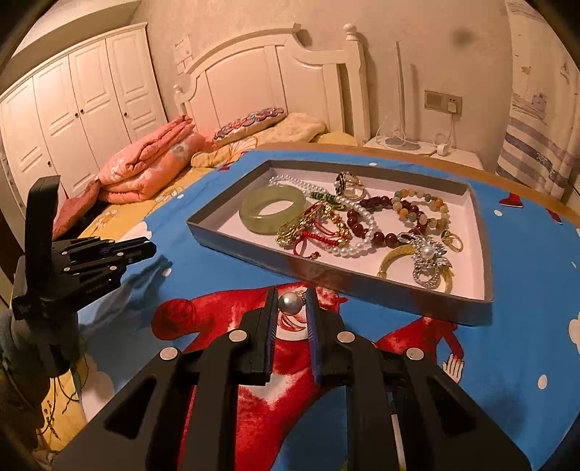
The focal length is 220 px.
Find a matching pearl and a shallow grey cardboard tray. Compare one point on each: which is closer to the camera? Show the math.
Matching pearl: at (289, 303), depth ≈ 11.9 cm
Shallow grey cardboard tray: at (363, 286), depth ≈ 14.7 cm
Compare the depths: 11.9 < 14.7
Closer to the camera: matching pearl
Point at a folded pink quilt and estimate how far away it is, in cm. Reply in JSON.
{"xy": [143, 164], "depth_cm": 84.1}
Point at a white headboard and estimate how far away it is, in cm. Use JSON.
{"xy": [261, 76], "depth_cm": 100.9}
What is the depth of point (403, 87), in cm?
67.7
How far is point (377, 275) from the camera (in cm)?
16.8
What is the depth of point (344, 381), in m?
0.061
